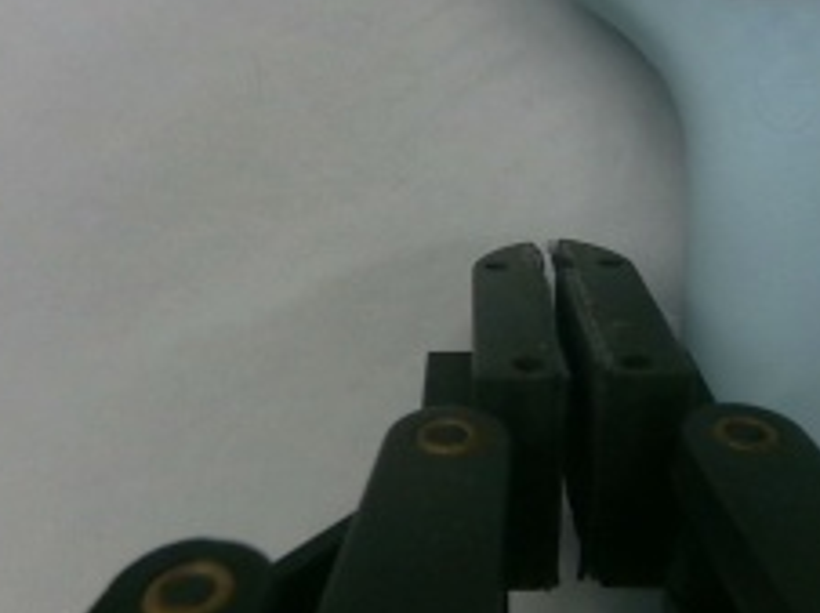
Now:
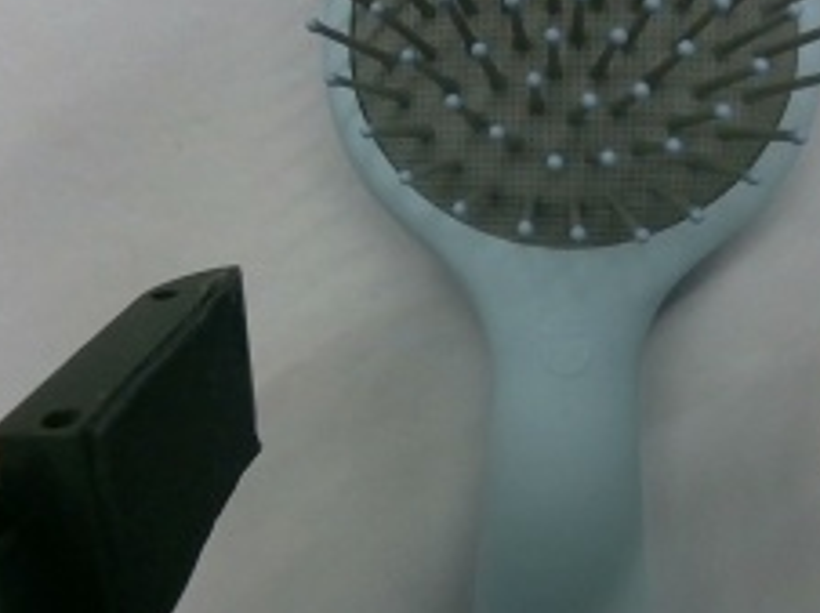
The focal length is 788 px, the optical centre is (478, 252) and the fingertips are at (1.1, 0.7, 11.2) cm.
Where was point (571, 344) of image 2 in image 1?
[793, 98]
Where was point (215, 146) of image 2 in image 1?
out of view
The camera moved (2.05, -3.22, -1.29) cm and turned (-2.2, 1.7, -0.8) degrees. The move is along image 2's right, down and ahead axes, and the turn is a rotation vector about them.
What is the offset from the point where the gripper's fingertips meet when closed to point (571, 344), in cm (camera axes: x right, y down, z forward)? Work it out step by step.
Match in image 1: (793, 98)
Lens distortion: small
Corrected for the turn = (793, 98) rotated by (2.2, -1.7, 0.8) degrees = (771, 73)
Disparity in y = 73 − 344 = -271 px
Pixels from centre = 73 − 252 = -179 px
Depth = (focal length × move down − pixels from centre × move ahead) / disparity = (788 × (-3.22) − (-179) × (-1.29)) / (-271) = (-2537.36 − 230.91) / (-271) = -2768.27 / (-271) = 10.2 cm
Right of the camera = (x − centre x) × depth / focal length = (571 − 478) × 10.2 / 788 = 1.2 cm
Down from the camera = (y − centre y) × depth / focal length = (344 − 252) × 10.2 / 788 = 1.2 cm
Offset = (right, down, depth) − fingertips = (1.2, 1.2, 10.2) − (1.1, 0.7, 11.2) = (0.1, 0.5, -1.0) cm
Would closing now pinch that exact spot? yes
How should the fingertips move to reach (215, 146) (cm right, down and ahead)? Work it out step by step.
Match in image 1: out of view, so can't triangulate
Depth ≈ 12.8 cm
Right of the camera = (x − centre x) × depth / focal length = (215 − 478) × 12.8 / 788 = -4.3 cm
Down from the camera = (y − centre y) × depth / focal length = (146 − 252) × 12.8 / 788 = -1.7 cm
Offset = (right, down, depth) − fingertips = (-4.3, -1.7, 12.8) − (1.1, 0.7, 11.2) = (-5.4, -2.4, 1.6) cm
Would closing now pinch that exact spot? no
